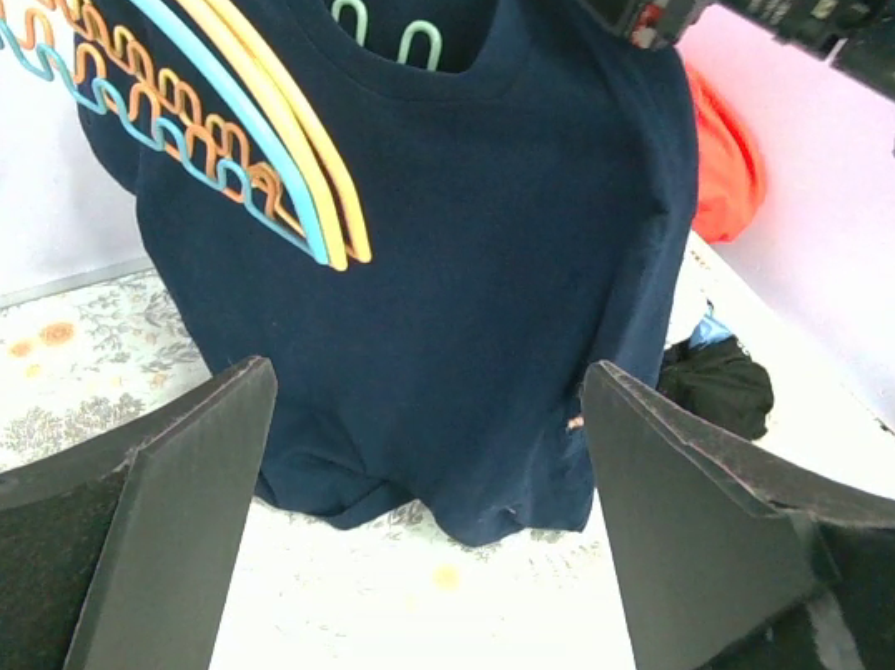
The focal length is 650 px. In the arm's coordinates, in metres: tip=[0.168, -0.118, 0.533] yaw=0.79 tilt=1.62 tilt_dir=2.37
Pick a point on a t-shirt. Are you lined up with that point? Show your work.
T-shirt: at (526, 172)
Spot straight below the gripper: below the picture
Error right in the picture: about 0.065 m
Error up in the picture: about 0.198 m
Picture right, in the arm's axes = (cos(yaw), sin(yaw)) = (cos(0.79), sin(0.79)) = (0.704, 0.710)
Picture up, in the arm's axes = (-sin(yaw), cos(yaw)) = (-0.710, 0.704)
Move = error right * picture right + error up * picture up = 0.065 * (0.704, 0.710) + 0.198 * (-0.710, 0.704) = (-0.095, 0.186) m
Goal = tip + move = (0.168, -0.118) + (-0.095, 0.186) = (0.073, 0.068) m
Distance to move = sqrt((-0.095)^2 + 0.186^2) = 0.209 m
Lined up (within 0.02 m)? 0.209 >= 0.02, so no
